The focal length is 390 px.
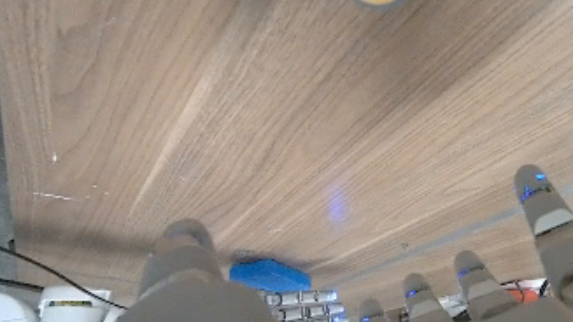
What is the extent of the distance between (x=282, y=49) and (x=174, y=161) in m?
0.170

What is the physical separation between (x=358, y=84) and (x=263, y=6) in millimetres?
78

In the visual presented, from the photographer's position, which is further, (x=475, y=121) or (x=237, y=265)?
(x=237, y=265)

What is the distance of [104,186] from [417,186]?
31.8 centimetres

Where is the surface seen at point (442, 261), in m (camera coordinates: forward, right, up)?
(0.571, 0.248, -0.146)

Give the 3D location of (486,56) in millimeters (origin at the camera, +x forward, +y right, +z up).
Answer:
(240, 127, 60)

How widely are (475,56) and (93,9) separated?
223 mm

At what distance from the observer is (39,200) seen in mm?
469

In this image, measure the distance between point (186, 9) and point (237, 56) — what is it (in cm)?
3.7

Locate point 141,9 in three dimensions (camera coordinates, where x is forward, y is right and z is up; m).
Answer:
(0.247, -0.077, 0.074)

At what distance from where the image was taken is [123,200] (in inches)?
17.86

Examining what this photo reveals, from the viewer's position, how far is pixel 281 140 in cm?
33.6

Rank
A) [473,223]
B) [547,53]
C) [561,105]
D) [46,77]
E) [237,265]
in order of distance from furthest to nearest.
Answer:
[237,265]
[473,223]
[46,77]
[561,105]
[547,53]

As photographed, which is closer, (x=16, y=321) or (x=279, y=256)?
(x=16, y=321)

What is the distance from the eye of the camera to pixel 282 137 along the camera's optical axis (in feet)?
1.089

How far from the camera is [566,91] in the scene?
255mm

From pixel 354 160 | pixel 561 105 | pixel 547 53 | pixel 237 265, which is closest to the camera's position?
pixel 547 53

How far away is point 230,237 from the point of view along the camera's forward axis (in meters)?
0.532

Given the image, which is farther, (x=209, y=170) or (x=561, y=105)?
(x=209, y=170)

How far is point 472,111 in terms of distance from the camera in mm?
283

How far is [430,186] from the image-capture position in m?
0.380

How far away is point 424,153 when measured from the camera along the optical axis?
33.2 cm

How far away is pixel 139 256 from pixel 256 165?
1.128 ft
